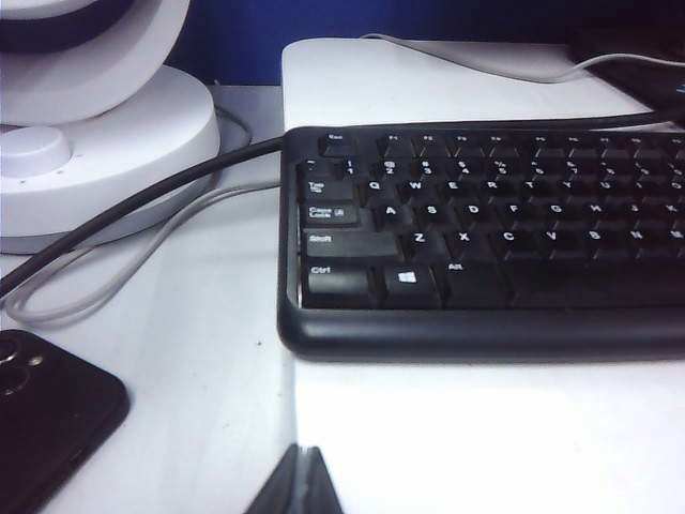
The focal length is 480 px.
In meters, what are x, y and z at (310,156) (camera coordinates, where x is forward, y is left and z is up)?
(0.247, 0.021, 0.052)

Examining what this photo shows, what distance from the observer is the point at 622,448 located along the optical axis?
0.164 metres

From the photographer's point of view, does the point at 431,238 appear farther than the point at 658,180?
No

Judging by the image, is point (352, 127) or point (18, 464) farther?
point (352, 127)

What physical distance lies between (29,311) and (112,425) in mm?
97

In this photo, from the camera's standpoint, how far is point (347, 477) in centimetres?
15.3

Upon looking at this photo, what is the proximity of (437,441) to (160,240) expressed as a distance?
22.0 cm

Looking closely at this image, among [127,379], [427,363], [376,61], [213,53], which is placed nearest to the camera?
[427,363]

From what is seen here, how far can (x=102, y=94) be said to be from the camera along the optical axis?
31.7 centimetres

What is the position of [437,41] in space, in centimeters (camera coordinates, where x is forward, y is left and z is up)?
(47.9, -8.4, 21.3)

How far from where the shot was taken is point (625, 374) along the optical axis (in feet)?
0.602

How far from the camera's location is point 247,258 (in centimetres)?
29.9

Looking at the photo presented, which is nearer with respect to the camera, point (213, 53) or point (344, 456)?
point (344, 456)

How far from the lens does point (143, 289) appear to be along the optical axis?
27.5 centimetres

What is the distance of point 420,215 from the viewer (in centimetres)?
21.1

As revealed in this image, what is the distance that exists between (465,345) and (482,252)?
0.042 meters

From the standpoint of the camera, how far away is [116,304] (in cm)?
26.5

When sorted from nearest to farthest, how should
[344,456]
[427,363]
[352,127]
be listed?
[344,456]
[427,363]
[352,127]

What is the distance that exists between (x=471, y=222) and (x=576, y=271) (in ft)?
0.149

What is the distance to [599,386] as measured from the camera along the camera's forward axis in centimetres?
18.0

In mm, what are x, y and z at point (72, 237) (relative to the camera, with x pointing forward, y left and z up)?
(266, 152, 12)

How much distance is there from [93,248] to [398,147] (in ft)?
0.638

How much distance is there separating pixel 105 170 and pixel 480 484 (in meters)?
0.249
